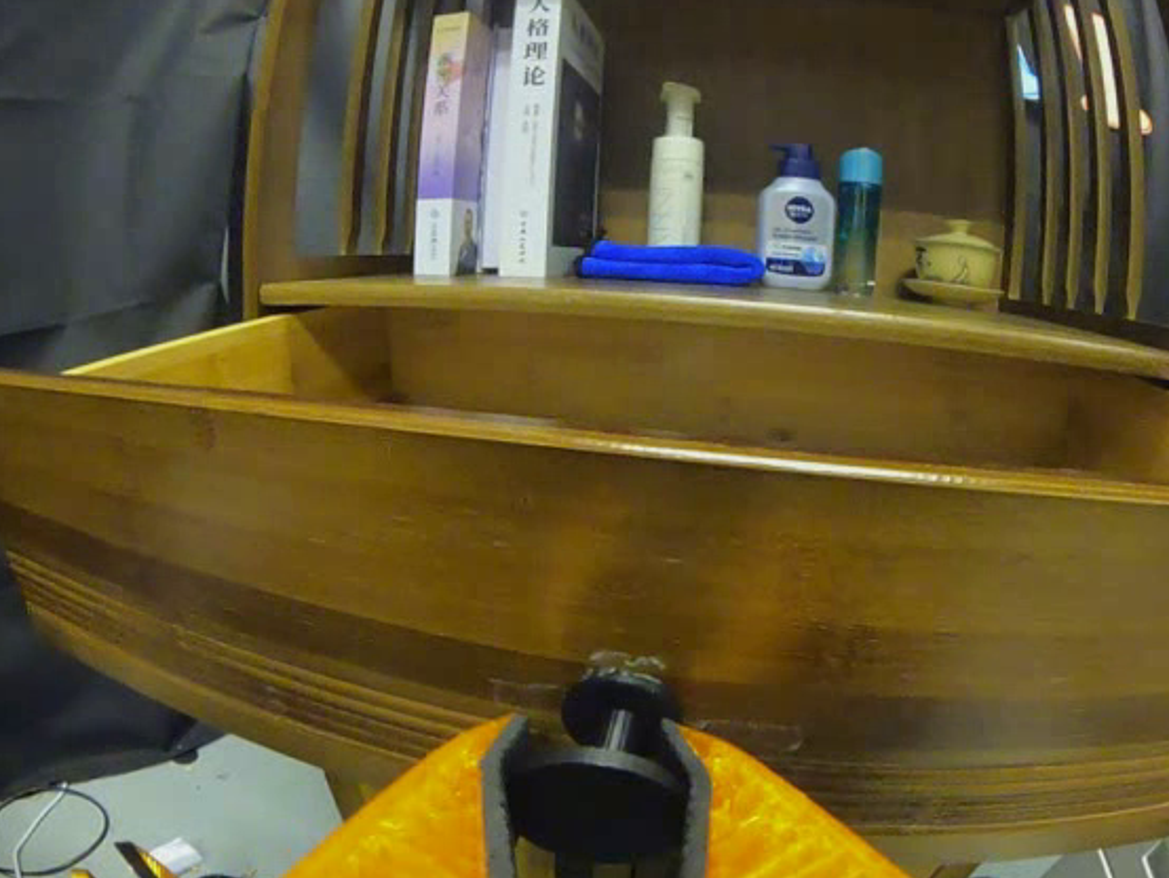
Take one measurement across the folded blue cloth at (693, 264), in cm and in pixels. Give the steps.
Actual size ≈ 13.3 cm
Endpoints: (581, 260), (765, 268)
Size in the image = sqrt((765 - 581)^2 + (268 - 260)^2) = 184 px
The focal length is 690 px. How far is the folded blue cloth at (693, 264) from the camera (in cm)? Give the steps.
Distance from the camera = focal length * actual size / size in the image = 690 * 13.3 / 184 = 49.9 cm
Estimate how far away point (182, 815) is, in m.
0.74
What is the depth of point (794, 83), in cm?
54.9
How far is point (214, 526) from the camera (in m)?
0.16
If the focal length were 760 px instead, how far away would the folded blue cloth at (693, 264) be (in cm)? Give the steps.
Distance from the camera = focal length * actual size / size in the image = 760 * 13.3 / 184 = 54.9 cm
